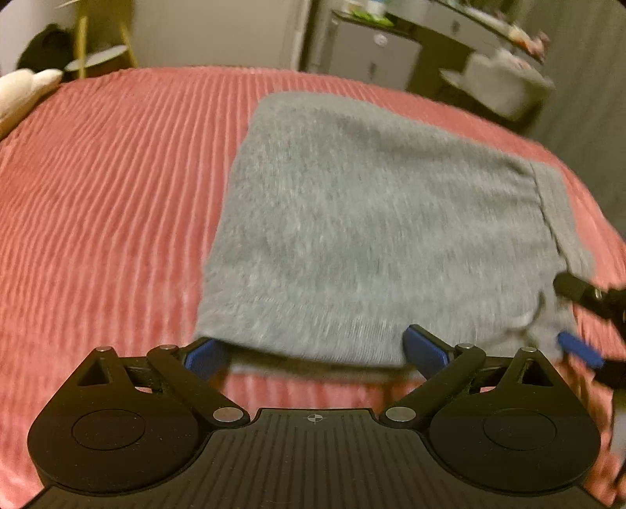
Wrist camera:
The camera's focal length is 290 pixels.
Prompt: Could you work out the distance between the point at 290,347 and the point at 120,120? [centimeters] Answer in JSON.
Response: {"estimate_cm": 35.5}

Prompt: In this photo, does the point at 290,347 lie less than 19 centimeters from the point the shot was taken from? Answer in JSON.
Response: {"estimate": true}

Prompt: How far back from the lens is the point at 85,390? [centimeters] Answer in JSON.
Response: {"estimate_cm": 5.6}

